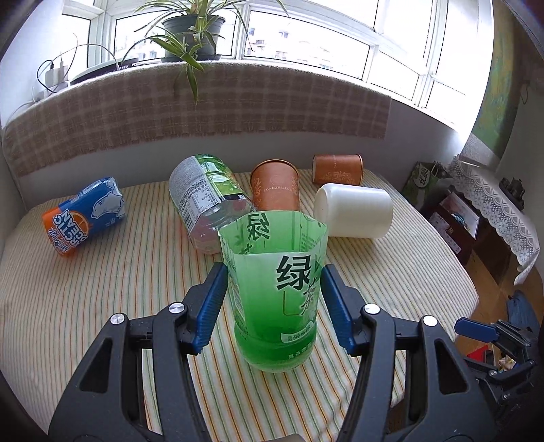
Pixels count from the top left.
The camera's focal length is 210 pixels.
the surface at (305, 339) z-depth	121mm
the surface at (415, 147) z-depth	595mm
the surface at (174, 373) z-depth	45mm
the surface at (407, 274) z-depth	251mm
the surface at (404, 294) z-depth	226mm
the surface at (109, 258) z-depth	200mm
